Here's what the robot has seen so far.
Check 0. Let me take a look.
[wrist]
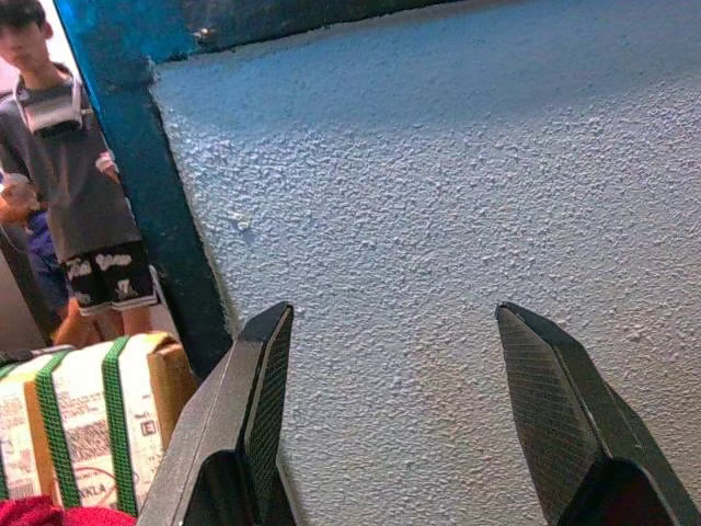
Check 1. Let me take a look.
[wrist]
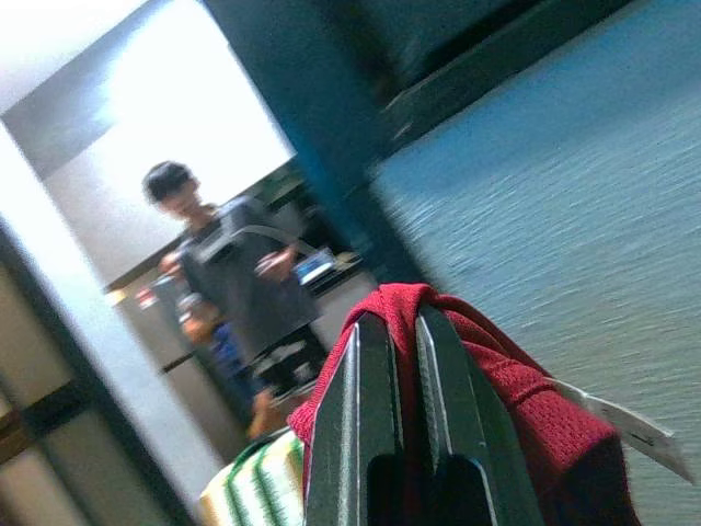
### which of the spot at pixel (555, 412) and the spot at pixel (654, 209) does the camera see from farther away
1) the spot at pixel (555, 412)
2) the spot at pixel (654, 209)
2) the spot at pixel (654, 209)

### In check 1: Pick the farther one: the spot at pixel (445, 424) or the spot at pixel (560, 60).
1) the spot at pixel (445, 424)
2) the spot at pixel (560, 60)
2) the spot at pixel (560, 60)

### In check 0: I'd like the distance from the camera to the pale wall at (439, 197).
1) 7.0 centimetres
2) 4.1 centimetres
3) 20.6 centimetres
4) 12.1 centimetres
3) 20.6 centimetres

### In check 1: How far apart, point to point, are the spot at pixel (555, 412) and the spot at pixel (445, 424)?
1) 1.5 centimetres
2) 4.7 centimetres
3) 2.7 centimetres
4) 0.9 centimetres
3) 2.7 centimetres

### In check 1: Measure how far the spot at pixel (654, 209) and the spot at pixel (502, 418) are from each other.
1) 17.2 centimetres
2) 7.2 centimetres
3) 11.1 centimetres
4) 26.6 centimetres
1) 17.2 centimetres

